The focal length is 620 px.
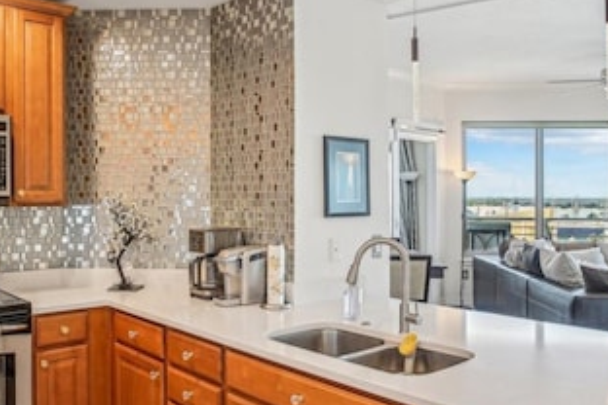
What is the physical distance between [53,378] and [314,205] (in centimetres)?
150

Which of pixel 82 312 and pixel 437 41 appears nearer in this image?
pixel 82 312

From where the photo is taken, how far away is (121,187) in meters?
3.54

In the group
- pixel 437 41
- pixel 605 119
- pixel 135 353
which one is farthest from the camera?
pixel 605 119

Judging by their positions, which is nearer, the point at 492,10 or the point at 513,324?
the point at 513,324

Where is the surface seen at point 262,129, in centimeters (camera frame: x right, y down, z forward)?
(-22, -38, 320)

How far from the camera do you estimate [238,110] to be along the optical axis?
336cm

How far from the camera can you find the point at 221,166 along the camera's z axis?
349cm

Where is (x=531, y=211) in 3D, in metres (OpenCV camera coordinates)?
(2.82, 0.11, 7.80)

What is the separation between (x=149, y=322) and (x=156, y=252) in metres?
0.82

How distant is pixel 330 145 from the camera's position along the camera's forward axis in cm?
313

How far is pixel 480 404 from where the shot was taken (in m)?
1.55

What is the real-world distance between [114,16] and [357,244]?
1.92 metres

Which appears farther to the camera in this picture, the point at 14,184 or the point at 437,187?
the point at 437,187

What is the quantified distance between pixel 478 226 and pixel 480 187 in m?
0.49

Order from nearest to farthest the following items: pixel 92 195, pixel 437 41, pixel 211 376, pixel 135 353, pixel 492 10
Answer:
pixel 211 376 → pixel 135 353 → pixel 92 195 → pixel 492 10 → pixel 437 41

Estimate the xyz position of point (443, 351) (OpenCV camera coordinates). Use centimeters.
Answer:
(47, 51, 211)

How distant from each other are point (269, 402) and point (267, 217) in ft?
3.99

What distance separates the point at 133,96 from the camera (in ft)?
11.7

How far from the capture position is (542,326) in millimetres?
2430

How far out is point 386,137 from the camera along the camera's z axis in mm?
3460

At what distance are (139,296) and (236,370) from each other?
1061mm

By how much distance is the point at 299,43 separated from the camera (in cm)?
302
